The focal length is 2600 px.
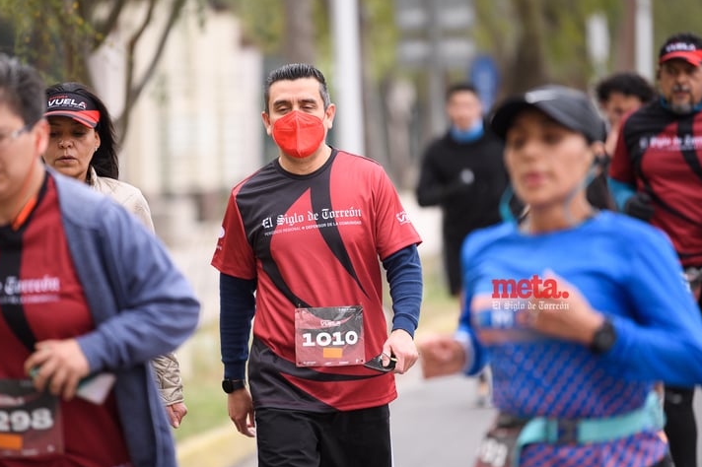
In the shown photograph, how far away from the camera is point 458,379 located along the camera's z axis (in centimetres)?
2334

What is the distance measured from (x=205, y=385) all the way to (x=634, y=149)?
30.3 ft

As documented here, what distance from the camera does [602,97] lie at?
54.3 feet

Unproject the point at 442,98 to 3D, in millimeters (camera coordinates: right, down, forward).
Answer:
(1161, -1726, 33099)

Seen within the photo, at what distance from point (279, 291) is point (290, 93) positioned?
865 millimetres

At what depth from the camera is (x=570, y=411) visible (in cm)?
702

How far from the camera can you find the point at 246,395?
1098cm

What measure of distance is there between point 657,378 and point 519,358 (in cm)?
47

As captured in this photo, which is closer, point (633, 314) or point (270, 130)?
point (633, 314)

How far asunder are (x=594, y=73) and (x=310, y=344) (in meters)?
41.4

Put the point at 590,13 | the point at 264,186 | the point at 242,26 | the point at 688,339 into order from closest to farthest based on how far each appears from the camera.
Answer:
the point at 688,339 → the point at 264,186 → the point at 590,13 → the point at 242,26

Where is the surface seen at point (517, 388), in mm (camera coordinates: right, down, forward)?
(456, 426, 7145)

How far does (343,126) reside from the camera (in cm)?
2699

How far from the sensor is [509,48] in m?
62.6

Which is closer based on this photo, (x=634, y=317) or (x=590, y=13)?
(x=634, y=317)

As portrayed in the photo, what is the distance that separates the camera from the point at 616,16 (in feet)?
188

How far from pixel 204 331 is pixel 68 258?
20.6 metres

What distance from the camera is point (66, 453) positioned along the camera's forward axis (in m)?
7.49

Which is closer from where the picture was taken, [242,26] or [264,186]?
[264,186]

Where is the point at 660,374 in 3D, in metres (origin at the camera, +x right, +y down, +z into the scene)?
(0.80, 0.37, 6.75)

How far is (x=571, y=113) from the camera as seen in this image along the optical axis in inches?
271

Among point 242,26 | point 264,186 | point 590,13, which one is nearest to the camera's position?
point 264,186

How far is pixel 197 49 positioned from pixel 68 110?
4859cm
